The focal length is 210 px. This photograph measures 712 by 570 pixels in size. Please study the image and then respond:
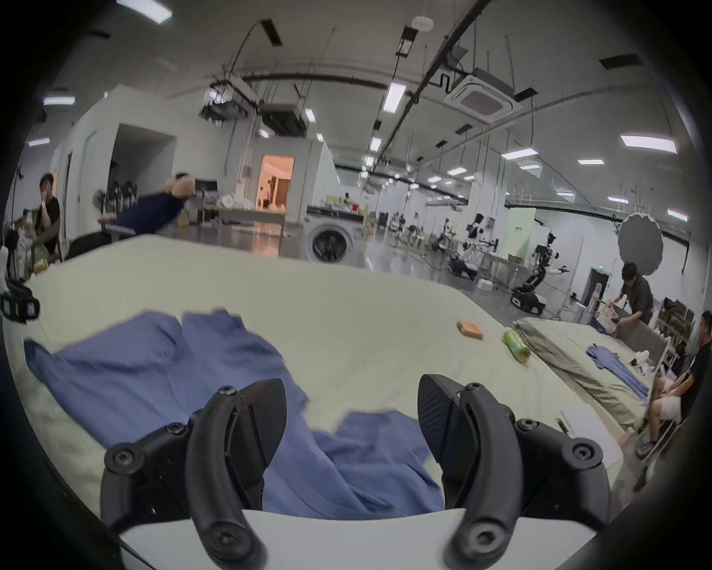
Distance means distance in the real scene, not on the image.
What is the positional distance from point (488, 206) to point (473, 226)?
2603 millimetres

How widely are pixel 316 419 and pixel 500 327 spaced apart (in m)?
0.774

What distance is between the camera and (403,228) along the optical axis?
7.679m

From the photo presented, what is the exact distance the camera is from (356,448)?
0.698ft

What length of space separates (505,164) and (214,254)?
831.0 cm

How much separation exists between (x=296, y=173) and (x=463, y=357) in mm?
7166

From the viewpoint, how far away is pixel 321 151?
5.894 metres

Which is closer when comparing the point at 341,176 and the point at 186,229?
the point at 186,229

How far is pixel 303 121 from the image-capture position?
205.96 inches

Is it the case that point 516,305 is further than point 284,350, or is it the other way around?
point 516,305

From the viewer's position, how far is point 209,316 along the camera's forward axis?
0.373 meters

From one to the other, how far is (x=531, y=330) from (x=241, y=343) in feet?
5.317

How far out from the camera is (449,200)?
7.365 metres

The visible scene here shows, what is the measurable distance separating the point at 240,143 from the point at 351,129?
14.679 feet

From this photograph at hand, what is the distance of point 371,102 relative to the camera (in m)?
5.746

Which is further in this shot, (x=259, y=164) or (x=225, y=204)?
(x=259, y=164)

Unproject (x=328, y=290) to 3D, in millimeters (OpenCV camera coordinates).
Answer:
(-95, 17, 719)

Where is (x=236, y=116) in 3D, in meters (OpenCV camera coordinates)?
(-3.614, -5.077, 4.303)

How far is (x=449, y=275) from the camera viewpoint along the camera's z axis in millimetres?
4480

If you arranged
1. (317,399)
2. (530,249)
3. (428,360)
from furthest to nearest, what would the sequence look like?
1. (530,249)
2. (428,360)
3. (317,399)

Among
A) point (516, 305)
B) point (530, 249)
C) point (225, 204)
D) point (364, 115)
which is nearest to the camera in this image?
point (225, 204)

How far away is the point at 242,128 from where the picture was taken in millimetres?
4758

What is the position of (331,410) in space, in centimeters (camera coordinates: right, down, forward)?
(-3.7, 18.7, 27.7)
